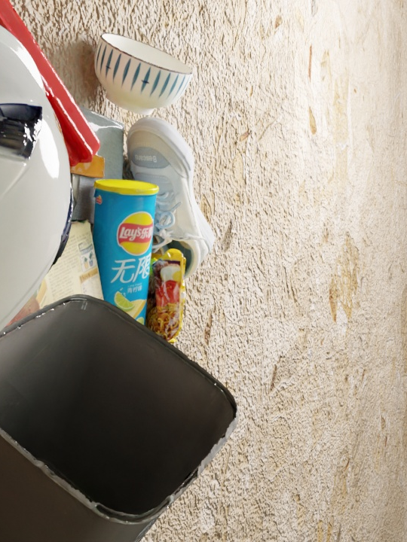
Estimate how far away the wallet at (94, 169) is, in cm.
79.6
